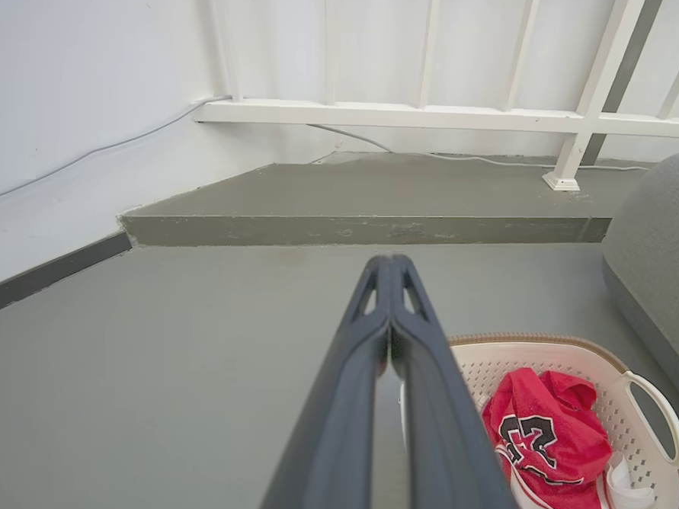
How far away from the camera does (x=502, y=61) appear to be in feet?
2.975

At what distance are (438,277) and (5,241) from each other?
0.769 metres

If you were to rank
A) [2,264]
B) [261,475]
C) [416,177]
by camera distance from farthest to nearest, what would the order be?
[416,177], [2,264], [261,475]

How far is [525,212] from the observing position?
2.641 ft

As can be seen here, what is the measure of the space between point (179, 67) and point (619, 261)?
0.863 metres

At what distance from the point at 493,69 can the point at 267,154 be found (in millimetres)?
625

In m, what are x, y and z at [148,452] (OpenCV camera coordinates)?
(-0.250, 0.260, 0.508)

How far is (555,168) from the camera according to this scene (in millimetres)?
895

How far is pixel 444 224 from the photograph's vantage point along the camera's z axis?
79.8 centimetres

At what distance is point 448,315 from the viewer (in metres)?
0.671

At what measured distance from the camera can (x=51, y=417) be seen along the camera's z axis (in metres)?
0.544

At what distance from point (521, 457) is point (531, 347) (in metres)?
0.131

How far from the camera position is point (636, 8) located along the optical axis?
25.31 inches

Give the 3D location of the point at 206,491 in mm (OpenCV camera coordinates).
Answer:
(-164, 291, 473)

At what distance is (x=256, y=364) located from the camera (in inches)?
23.90

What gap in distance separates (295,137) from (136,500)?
2.617ft

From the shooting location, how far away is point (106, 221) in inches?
30.00

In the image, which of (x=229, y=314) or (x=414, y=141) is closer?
(x=229, y=314)

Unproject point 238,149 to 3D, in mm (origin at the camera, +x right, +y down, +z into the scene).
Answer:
(-235, -245, 886)

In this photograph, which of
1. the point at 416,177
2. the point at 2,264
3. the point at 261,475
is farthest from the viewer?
the point at 416,177

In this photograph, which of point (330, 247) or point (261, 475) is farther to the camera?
point (330, 247)

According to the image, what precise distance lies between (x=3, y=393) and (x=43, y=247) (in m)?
0.258

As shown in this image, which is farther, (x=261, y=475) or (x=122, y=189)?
(x=122, y=189)
